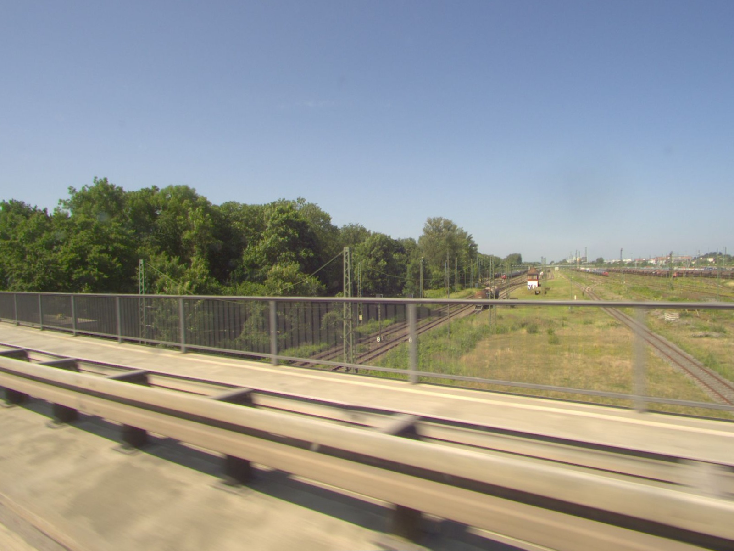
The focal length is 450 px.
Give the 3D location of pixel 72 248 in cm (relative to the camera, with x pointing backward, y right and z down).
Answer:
(-5012, -3197, -276)

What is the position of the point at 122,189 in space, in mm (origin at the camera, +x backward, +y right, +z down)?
(-69475, -36772, -12393)

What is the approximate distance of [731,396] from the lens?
33132 mm

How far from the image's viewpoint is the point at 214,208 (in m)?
77.9

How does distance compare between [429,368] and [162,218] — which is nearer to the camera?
[429,368]

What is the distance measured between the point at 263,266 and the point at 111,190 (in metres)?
24.2

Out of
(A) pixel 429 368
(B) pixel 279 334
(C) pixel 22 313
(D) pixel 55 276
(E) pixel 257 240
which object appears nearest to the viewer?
(B) pixel 279 334

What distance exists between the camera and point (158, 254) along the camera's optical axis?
195 feet

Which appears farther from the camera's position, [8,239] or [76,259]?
[8,239]

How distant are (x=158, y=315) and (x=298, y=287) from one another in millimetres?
52102

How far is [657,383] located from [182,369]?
3951 centimetres

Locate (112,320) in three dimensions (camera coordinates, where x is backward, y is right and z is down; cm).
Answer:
(-981, -543, 94)

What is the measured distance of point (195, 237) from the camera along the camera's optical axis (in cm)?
7110

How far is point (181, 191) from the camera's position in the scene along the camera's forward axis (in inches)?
2933

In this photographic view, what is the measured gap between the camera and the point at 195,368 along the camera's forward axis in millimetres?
6848

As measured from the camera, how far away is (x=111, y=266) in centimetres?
5195

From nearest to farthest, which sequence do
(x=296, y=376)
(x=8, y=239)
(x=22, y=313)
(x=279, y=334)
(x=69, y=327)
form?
(x=279, y=334) → (x=69, y=327) → (x=22, y=313) → (x=296, y=376) → (x=8, y=239)

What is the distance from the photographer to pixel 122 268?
189 ft

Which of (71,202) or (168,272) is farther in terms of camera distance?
(71,202)

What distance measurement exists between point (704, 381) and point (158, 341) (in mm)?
44472

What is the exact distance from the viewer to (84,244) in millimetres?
50706

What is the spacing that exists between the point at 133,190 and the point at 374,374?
2389 inches

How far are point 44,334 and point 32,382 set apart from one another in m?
8.70
